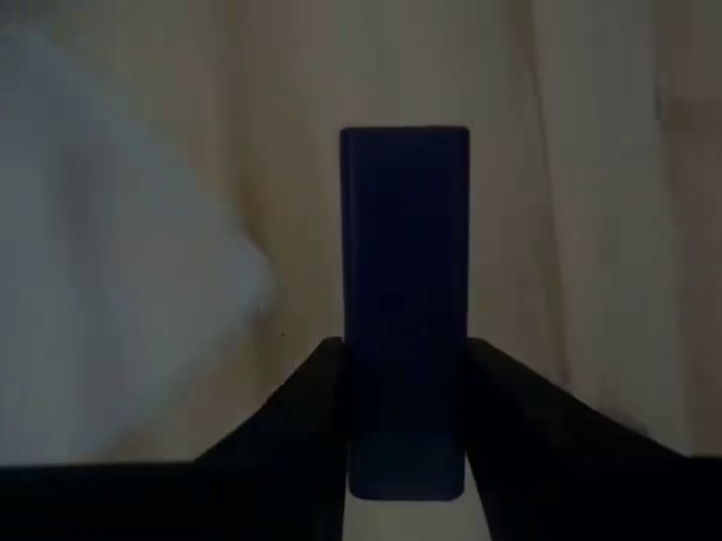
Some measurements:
What is the depth value of the purple block at (402, 302), in cm? A rough figure will do. Number only.
Answer: 9
Range to the spot at pixel (331, 415), in cm? A rough figure will do. Number only.
Answer: 7
Given the spot at pixel (333, 403) and the spot at pixel (173, 260), return the one farther from the camera.
Answer: spot at pixel (173, 260)
what's the gap in depth from the spot at pixel (444, 164) to the spot at pixel (482, 289)
(in cm) A rough figure will do. Number only.
Answer: 13
Distance of the spot at pixel (152, 454) from camera < 10 centimeters? Return a boolean.
Answer: false
